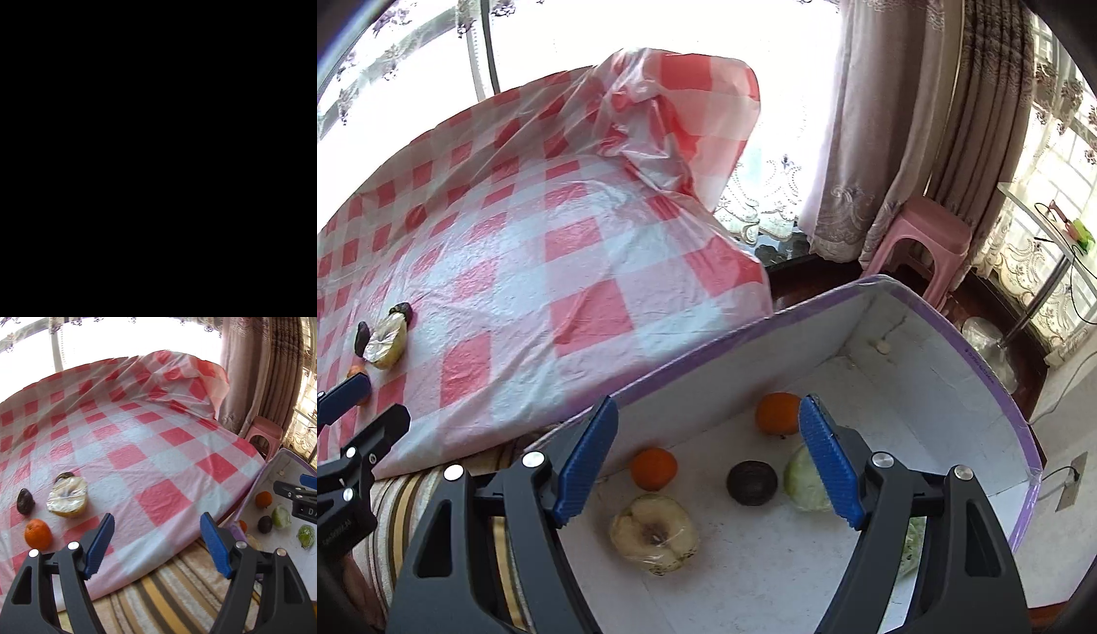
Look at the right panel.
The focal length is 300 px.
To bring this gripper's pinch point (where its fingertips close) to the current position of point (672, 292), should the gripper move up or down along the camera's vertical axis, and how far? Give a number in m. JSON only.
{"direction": "up", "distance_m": 0.058}

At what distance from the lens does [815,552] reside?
183mm

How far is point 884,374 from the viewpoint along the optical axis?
0.861 feet

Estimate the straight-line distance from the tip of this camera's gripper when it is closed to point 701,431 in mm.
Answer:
137

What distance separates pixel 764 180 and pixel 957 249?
70.2 centimetres

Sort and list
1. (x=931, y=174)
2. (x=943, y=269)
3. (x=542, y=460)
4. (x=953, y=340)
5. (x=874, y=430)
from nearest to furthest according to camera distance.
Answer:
1. (x=542, y=460)
2. (x=953, y=340)
3. (x=874, y=430)
4. (x=943, y=269)
5. (x=931, y=174)

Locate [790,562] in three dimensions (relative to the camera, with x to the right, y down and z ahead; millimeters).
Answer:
(65, 192, 179)

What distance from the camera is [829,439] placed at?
82mm

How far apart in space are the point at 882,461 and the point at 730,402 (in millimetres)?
177

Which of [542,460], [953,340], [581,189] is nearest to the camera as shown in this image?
[542,460]

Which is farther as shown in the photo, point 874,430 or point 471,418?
point 874,430

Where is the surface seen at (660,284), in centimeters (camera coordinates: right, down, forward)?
(-3.4, -2.8, 21.5)

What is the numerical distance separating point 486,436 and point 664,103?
330 millimetres

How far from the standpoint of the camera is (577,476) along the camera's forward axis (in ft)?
0.229

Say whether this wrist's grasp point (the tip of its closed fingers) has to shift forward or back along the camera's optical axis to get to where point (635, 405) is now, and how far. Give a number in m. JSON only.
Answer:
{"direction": "forward", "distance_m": 0.043}

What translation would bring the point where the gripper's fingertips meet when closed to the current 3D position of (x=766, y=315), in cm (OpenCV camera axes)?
(3.8, -4.2, 7.3)

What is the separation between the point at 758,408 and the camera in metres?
0.242

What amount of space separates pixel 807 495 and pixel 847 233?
0.996 meters

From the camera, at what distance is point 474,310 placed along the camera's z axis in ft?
0.668

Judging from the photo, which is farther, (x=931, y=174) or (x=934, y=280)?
(x=931, y=174)

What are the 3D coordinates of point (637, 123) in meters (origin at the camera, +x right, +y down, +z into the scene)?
(-0.087, -0.246, 0.303)

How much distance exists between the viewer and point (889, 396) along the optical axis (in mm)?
263

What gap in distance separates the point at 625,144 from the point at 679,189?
0.150m

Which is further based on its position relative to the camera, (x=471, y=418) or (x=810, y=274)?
(x=810, y=274)

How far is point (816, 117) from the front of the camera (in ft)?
2.461

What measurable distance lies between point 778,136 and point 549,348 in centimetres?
95.4

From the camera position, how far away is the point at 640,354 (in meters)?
0.178
